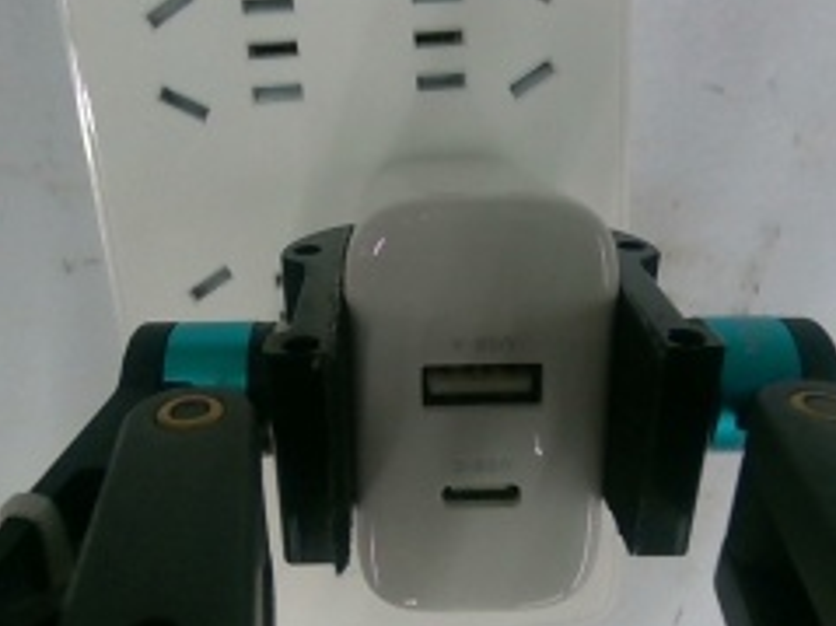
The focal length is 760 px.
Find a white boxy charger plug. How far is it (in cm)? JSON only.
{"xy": [480, 274], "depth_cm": 8.5}
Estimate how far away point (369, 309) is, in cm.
8.5
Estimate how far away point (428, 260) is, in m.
0.085
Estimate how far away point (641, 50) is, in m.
0.148
